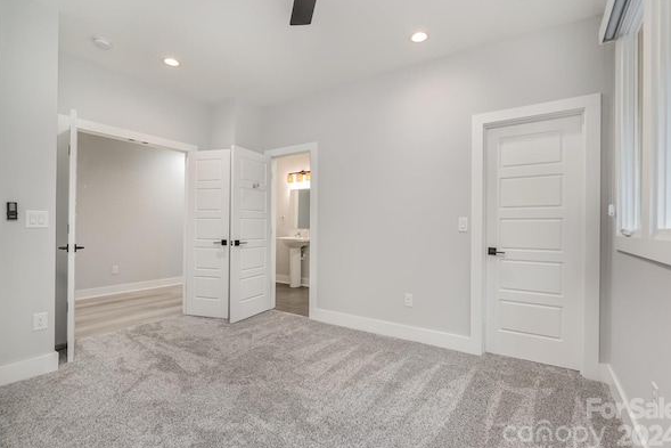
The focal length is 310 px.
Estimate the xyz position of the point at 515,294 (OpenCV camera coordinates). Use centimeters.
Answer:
(156, 61, 268)

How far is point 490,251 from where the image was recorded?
276 cm

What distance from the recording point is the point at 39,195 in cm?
238

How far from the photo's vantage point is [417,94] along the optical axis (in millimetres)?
3054

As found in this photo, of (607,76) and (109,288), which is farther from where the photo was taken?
(109,288)

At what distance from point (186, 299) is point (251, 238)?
1110 mm

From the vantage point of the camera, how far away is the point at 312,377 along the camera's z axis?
7.55ft

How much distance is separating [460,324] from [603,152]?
1.76 metres

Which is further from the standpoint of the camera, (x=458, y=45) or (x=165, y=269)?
(x=165, y=269)

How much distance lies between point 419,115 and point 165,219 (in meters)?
4.97

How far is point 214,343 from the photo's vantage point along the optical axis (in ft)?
9.72

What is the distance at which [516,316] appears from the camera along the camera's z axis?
2673 mm

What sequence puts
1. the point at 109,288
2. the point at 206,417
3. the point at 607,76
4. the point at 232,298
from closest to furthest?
the point at 206,417 < the point at 607,76 < the point at 232,298 < the point at 109,288

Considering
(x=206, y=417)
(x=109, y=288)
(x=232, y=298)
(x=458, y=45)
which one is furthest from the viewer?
(x=109, y=288)

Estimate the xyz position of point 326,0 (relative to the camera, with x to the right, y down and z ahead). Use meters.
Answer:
(-0.06, -1.59, 2.21)

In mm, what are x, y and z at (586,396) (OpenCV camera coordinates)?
(1662, 1139, 2053)

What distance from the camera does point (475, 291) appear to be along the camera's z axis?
2728 millimetres

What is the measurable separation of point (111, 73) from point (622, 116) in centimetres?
448

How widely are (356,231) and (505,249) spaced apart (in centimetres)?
147

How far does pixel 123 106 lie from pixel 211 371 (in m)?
2.88

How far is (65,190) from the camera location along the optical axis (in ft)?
9.28

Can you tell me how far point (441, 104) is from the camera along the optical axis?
2927 mm

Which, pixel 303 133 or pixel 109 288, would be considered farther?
pixel 109 288
